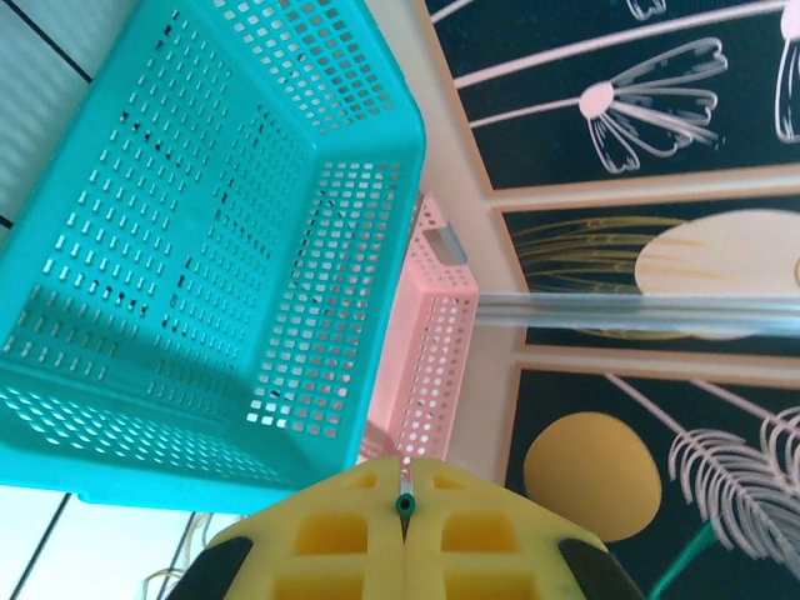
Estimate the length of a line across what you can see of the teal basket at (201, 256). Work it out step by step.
Actual size: about 25.0 cm
Edge pixels: (25, 212), (395, 284)
Size in the image = sqrt((395 - 25)^2 + (284 - 212)^2) = 377 px
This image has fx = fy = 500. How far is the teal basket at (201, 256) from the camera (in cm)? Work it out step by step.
Distance = focal length * actual size / size in the image = 500 * 25.0 / 377 = 33.2 cm
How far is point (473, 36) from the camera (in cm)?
46.2
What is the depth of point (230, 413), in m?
0.39
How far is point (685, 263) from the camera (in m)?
0.67
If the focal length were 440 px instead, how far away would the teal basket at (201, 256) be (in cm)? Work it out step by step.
Distance = focal length * actual size / size in the image = 440 * 25.0 / 377 = 29.2 cm
